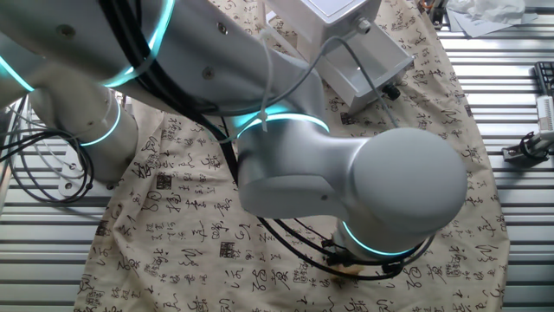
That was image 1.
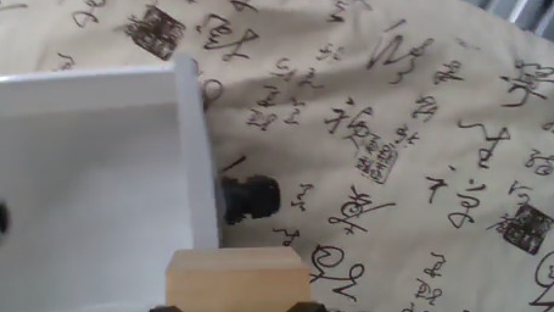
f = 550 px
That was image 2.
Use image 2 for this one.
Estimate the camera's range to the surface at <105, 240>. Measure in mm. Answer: 388
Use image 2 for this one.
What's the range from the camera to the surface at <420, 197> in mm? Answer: 412
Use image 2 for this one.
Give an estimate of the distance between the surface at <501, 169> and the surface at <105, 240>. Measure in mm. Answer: 294
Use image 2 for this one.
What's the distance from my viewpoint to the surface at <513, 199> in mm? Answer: 419
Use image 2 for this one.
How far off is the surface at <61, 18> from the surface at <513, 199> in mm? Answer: 356
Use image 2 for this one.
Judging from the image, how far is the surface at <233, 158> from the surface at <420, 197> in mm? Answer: 141
